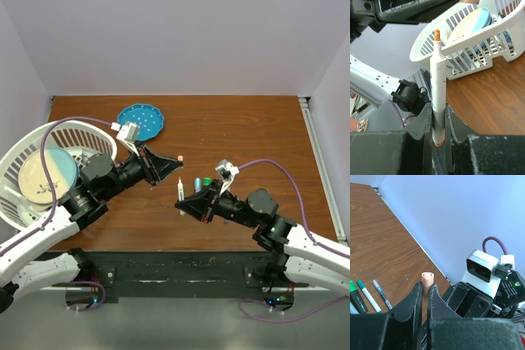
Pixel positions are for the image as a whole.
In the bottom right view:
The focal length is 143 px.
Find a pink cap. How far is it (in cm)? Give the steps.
Position in the image: (427, 280)
Edge pixels: (427, 272), (427, 295)
Span in the image = 295 - 272 = 23 px
Actual span ≈ 2.3 cm
Depth = focal length · actual span / span in the image = 143 · 2.3 / 23 = 14.3 cm
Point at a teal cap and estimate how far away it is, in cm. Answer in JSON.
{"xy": [360, 283], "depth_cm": 43.6}
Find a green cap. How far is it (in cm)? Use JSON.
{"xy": [350, 286], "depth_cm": 40.2}
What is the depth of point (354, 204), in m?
0.614
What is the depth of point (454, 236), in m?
0.741
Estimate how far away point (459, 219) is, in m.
0.699
